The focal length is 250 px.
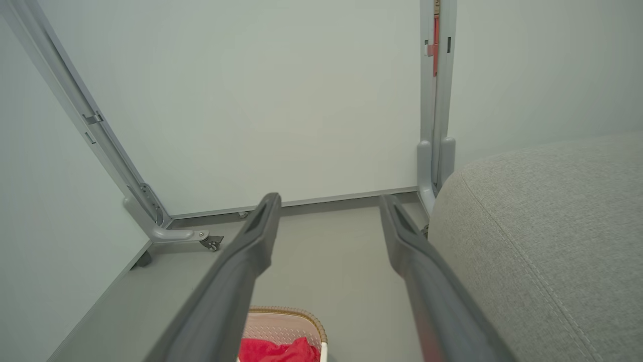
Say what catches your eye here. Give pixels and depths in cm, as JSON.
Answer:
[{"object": "seat", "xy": [542, 226], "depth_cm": 26.3}]

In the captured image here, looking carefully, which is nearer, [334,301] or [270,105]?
[334,301]

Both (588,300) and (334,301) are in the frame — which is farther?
(334,301)

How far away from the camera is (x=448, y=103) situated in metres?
0.666

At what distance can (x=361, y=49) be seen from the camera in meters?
0.616

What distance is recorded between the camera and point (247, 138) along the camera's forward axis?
0.765 m

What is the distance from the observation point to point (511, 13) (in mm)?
547

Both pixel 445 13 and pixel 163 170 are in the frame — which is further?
pixel 163 170

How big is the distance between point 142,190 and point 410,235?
40.95 inches

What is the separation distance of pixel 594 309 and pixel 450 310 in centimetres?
24.3

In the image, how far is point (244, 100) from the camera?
70.5 cm

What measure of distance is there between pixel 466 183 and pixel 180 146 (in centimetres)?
80.8

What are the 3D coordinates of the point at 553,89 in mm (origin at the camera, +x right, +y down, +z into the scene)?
(608, -240, 619)

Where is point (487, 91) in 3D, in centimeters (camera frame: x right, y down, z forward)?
(44.0, -23.7, 64.1)

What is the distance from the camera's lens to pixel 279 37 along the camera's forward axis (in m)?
0.616

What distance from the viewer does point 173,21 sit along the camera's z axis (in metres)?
0.608

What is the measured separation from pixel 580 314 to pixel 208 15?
2.706 feet

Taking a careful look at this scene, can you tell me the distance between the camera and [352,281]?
0.645 m
